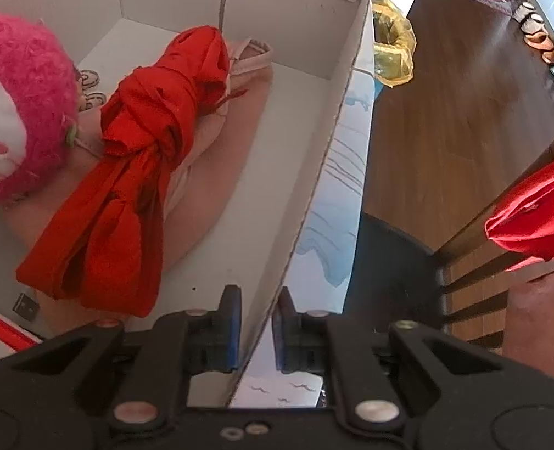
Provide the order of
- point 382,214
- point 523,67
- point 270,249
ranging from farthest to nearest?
1. point 523,67
2. point 382,214
3. point 270,249

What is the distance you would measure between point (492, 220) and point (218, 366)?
0.459 metres

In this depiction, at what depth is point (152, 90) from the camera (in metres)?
0.183

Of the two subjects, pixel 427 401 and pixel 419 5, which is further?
pixel 419 5

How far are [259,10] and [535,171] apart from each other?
38.0cm

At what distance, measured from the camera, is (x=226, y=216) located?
259 mm

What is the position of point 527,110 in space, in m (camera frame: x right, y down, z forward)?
(1.166, -0.506, 1.583)

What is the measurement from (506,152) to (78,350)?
5.468ft

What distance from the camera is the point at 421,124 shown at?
1.381 meters

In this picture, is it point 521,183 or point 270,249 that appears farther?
point 521,183

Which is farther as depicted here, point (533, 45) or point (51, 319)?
point (533, 45)

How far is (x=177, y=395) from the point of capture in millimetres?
62

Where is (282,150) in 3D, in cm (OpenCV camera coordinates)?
(0.4, -5.3, 28.7)

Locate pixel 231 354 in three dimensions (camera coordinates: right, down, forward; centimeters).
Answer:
(-1.2, 3.4, 10.3)

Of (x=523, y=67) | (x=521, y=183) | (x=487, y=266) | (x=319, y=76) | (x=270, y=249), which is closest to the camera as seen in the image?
(x=270, y=249)

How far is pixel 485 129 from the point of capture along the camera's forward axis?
1.444 m

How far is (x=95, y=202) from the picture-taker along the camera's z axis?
0.508ft

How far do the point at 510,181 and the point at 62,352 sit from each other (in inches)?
62.01

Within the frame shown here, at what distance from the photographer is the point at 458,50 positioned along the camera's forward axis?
1.667m

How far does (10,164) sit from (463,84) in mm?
1768

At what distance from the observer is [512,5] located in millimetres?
2062

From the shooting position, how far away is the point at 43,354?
6.8cm

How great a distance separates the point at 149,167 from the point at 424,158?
1275 millimetres
